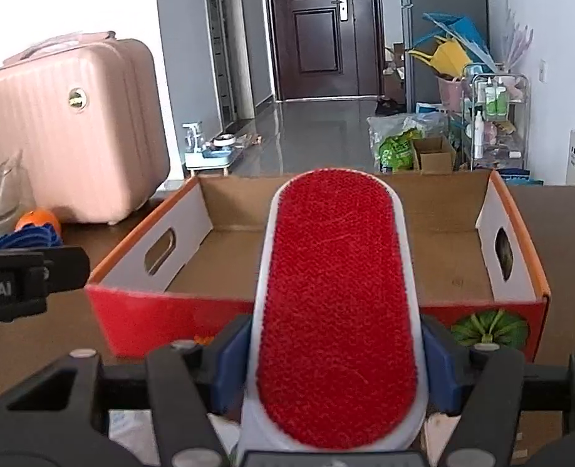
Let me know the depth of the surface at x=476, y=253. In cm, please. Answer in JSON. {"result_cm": 43.5}
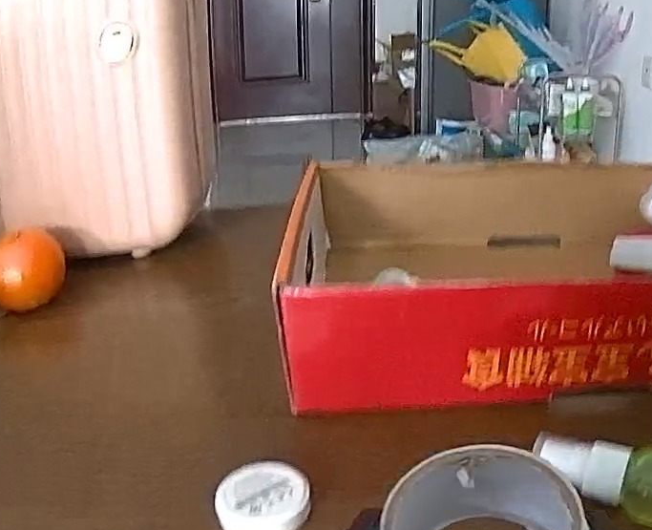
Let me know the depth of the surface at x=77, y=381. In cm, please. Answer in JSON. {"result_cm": 41.0}
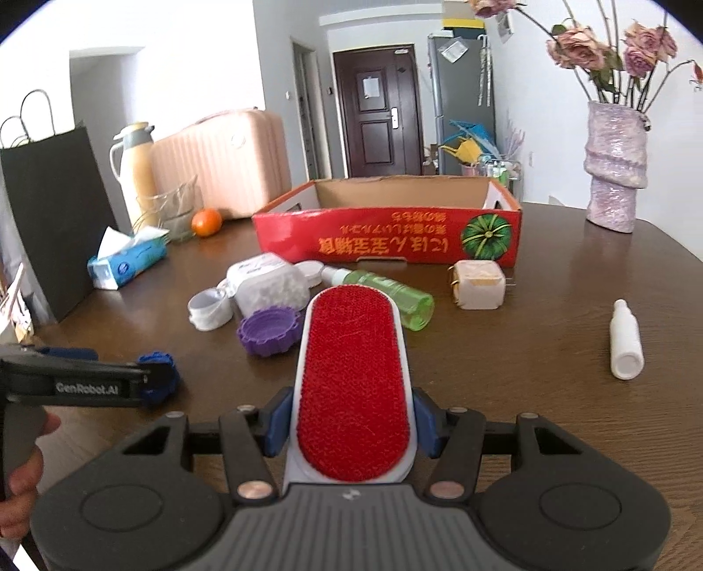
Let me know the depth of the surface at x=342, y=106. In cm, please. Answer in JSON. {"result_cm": 408.3}
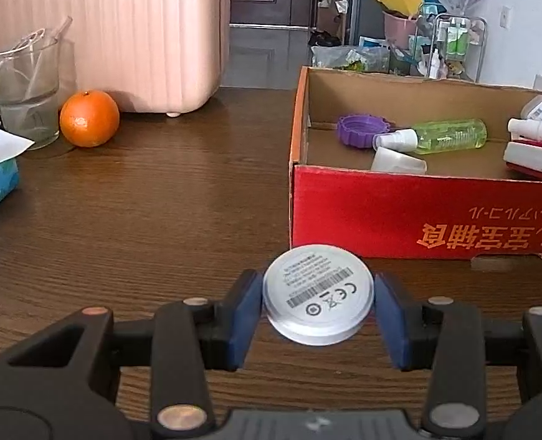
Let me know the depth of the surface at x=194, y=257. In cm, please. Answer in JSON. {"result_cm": 32.1}
